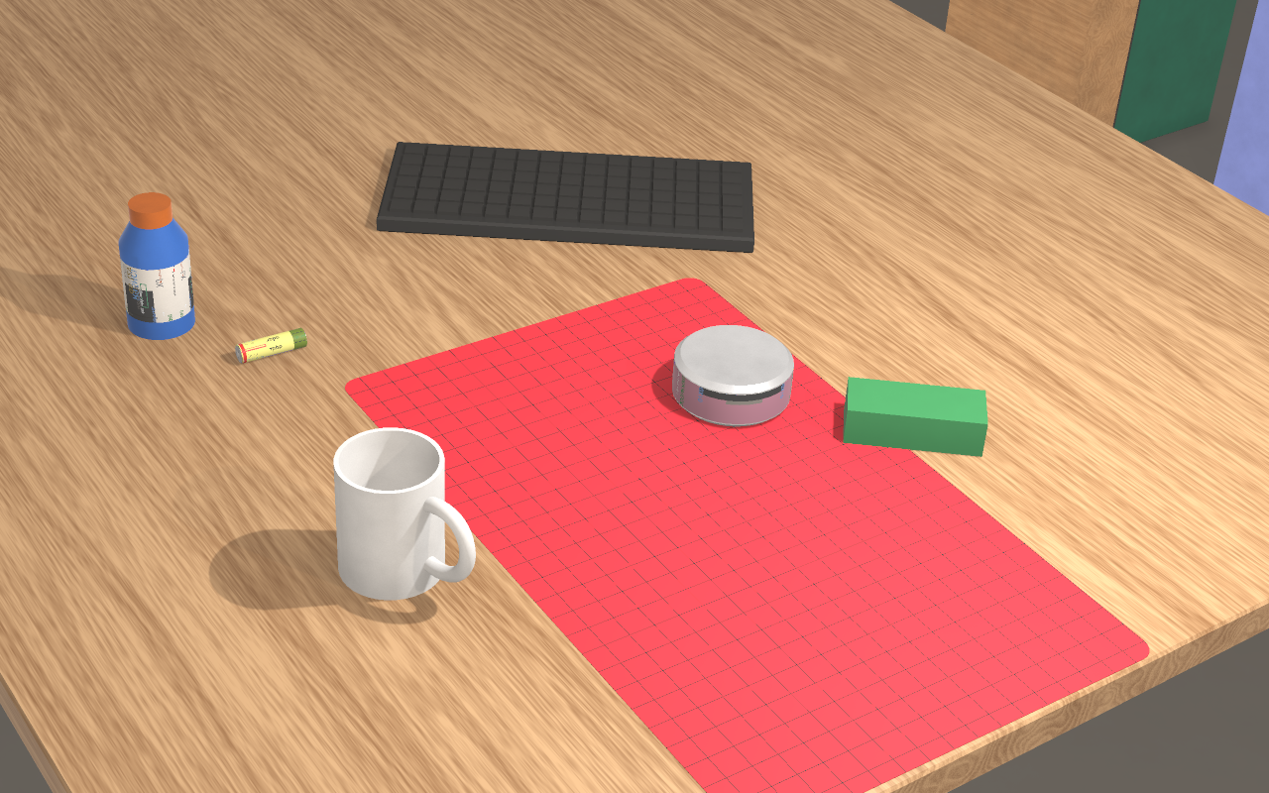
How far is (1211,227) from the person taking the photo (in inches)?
65.94

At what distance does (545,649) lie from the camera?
120.8cm

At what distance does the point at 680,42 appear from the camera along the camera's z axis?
1.919 meters

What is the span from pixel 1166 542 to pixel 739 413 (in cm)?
29.9

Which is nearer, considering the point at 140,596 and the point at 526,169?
the point at 140,596

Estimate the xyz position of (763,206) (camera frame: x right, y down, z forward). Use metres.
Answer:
(0.107, -0.158, 1.665)

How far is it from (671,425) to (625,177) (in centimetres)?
33.0

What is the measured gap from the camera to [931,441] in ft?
4.554

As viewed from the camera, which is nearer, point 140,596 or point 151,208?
point 140,596

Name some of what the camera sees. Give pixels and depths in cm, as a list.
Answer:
- battery (271,345): 144.0 cm
- can (733,375): 139.6 cm

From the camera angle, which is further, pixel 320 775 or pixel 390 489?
pixel 390 489

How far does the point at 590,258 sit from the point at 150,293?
34.7cm

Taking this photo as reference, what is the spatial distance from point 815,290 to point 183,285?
0.480m

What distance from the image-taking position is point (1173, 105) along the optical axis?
3826mm

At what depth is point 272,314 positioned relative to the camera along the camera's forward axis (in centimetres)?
149.4

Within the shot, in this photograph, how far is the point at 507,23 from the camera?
1934 millimetres

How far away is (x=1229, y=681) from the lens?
2.595 m

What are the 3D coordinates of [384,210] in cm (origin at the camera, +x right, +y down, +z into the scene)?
(-20.0, -14.8, 160.0)
